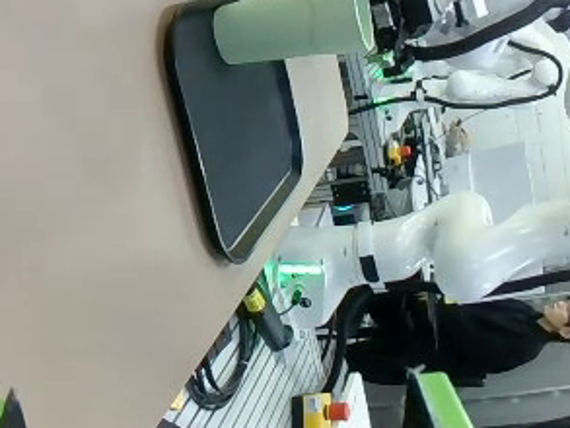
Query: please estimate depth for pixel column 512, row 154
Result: Pixel column 512, row 154 sits about 282.8 cm away.
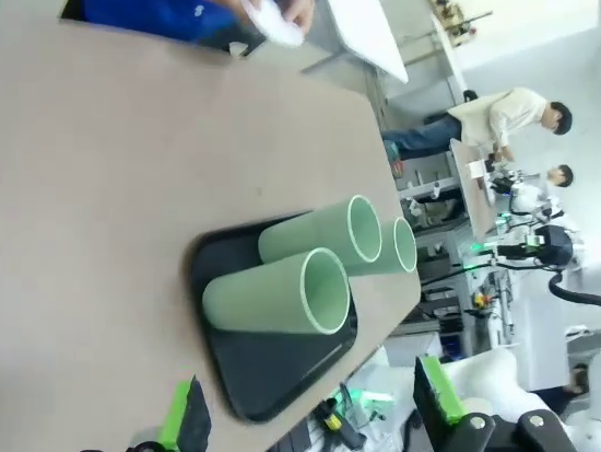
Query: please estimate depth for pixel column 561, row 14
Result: Pixel column 561, row 14 sits about 278.7 cm away.
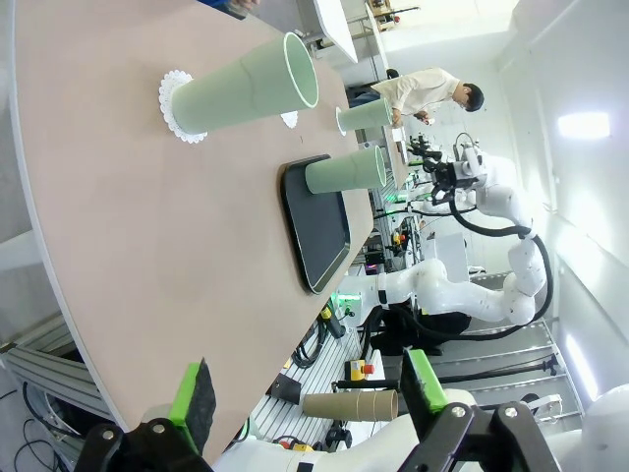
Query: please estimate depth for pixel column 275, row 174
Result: Pixel column 275, row 174 sits about 62.3 cm away.
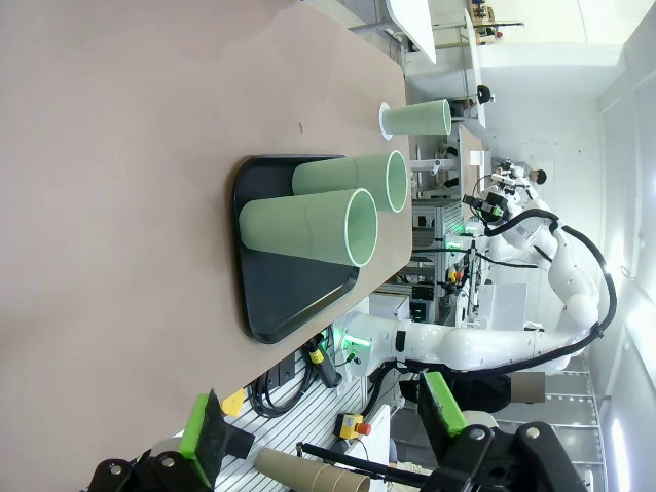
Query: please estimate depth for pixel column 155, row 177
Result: Pixel column 155, row 177 sits about 35.0 cm away.
